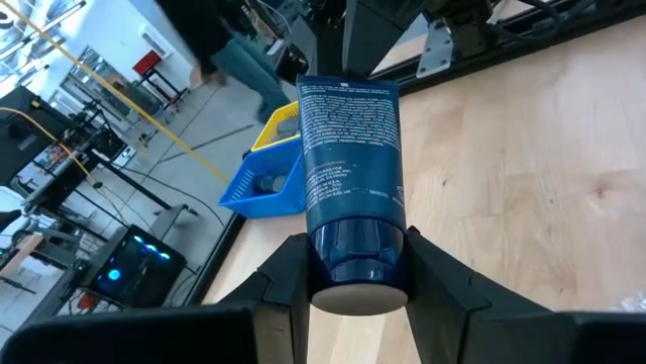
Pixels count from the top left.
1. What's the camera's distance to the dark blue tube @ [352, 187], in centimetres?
About 9.4 cm from the camera.
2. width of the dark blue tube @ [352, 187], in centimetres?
That'd be about 2.9 cm.
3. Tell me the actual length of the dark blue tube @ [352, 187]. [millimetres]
It comes to about 76 mm.
